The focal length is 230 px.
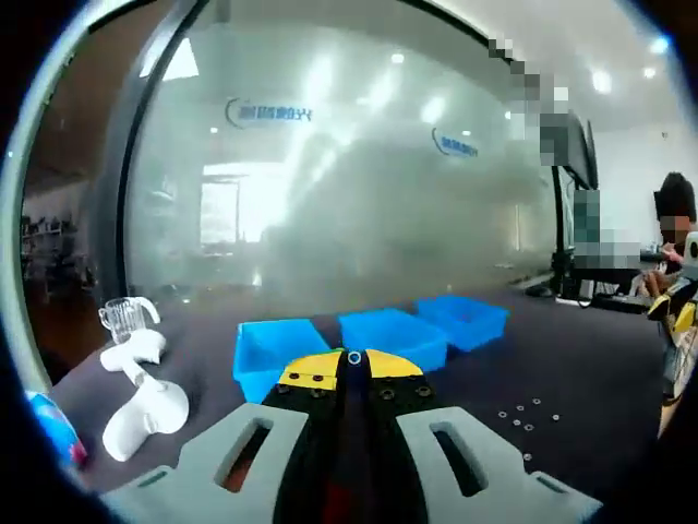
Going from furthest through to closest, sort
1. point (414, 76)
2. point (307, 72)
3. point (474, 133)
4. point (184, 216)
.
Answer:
point (474, 133) → point (414, 76) → point (307, 72) → point (184, 216)

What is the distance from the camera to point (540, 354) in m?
0.257

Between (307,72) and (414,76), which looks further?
(414,76)

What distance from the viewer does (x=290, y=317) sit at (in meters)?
0.556

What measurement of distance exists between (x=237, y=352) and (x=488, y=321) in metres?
0.374

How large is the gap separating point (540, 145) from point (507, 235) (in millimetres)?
843

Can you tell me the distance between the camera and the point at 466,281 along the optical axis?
0.775 meters

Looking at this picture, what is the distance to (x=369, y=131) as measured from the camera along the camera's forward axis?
1.974 feet

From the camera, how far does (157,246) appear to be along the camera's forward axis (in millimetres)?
419

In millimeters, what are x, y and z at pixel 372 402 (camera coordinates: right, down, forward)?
(6, 51, 67)

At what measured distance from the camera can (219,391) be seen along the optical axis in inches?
8.56

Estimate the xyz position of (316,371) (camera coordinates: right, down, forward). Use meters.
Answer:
(-0.016, 0.049, 0.085)

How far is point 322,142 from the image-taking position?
0.556m

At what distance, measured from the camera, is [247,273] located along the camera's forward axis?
20.17 inches

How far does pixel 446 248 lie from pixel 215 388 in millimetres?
724

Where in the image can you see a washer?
(353, 357)

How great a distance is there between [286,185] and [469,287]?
27.87 inches
